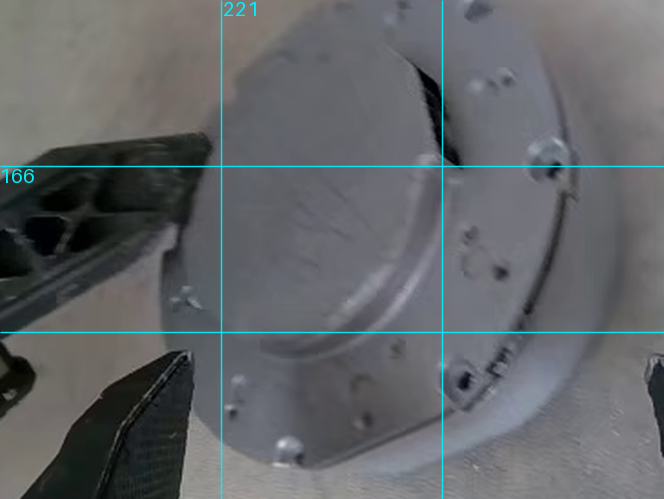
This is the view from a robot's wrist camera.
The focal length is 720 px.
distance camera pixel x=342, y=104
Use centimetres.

I'd estimate 13.0cm.

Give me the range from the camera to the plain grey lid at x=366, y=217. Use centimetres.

11.9cm from the camera.

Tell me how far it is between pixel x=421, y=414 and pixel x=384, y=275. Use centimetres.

Just about 2.2cm.

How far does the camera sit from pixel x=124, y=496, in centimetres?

Pixel x=124, y=496 sits about 7.4cm away.

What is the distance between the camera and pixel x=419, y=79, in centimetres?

Roughly 12.1cm.

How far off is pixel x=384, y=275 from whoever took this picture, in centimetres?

Somewhere near 11.4cm.

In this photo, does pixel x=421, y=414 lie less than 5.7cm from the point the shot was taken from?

no

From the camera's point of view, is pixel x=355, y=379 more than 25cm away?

no

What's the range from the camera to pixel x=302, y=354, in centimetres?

Its depth is about 12.4cm.

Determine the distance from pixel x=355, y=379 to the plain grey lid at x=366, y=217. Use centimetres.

Approximately 2.7cm.

